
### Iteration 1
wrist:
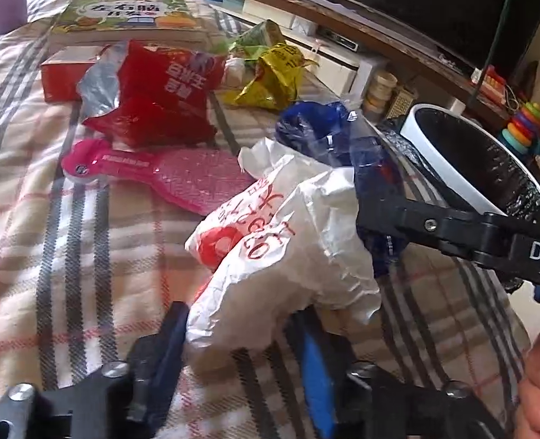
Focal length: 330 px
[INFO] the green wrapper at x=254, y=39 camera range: 30.2 centimeters
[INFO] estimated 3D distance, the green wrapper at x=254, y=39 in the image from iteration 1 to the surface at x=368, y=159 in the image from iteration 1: 22.7 centimeters
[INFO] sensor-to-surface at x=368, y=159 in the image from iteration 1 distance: 14.9 centimeters

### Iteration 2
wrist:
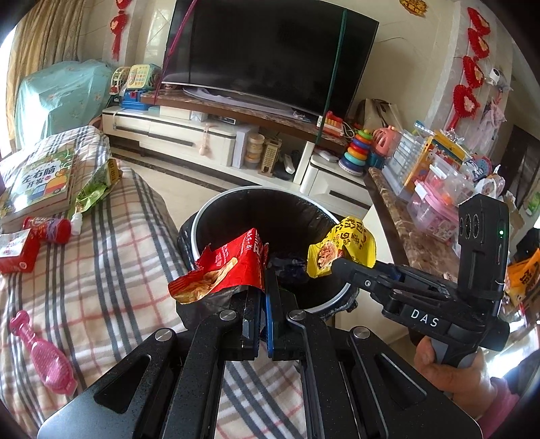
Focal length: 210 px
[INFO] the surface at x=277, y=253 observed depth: 35.8 centimeters
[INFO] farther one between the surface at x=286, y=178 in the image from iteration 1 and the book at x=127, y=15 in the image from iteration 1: The book at x=127, y=15 in the image from iteration 1
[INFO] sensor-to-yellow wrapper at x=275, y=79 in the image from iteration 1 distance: 22.4 centimeters
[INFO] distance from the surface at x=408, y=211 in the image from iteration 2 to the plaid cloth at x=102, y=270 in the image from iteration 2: 70.5 centimeters
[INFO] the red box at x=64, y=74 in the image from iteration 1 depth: 18.2 centimeters
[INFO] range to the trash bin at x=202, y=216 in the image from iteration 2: 24.4 centimeters
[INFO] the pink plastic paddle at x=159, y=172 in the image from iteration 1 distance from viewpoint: 14.9 centimeters
